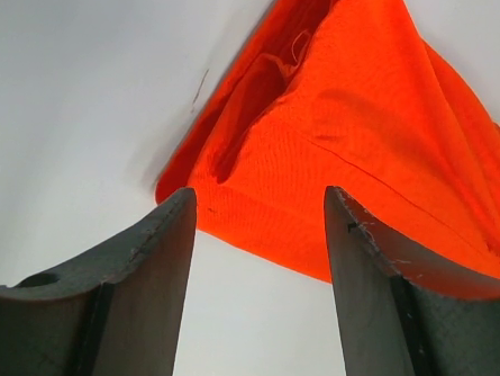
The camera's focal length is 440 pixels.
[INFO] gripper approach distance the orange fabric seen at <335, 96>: 10.3 centimeters.
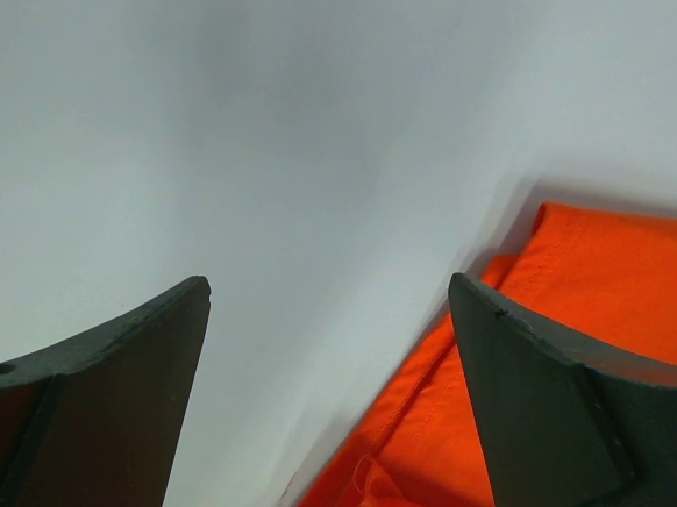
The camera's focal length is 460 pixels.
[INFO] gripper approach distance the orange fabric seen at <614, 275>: 3.8 centimeters.
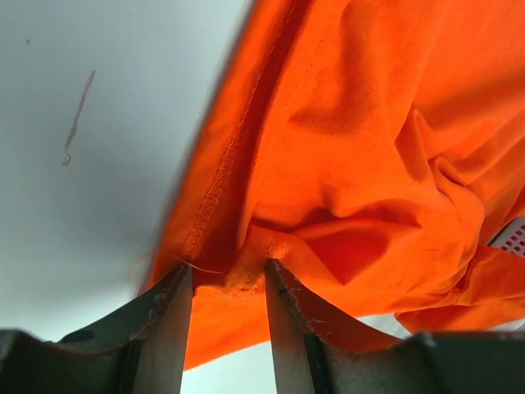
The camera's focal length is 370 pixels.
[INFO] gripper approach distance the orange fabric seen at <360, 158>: 2.7 centimeters.
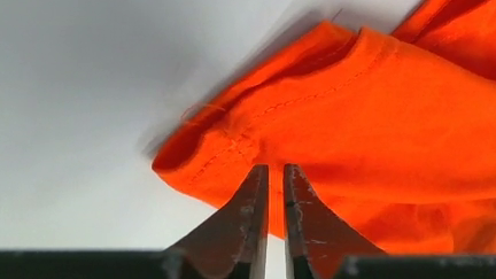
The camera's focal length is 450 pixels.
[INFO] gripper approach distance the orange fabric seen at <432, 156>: 6.7 centimeters.
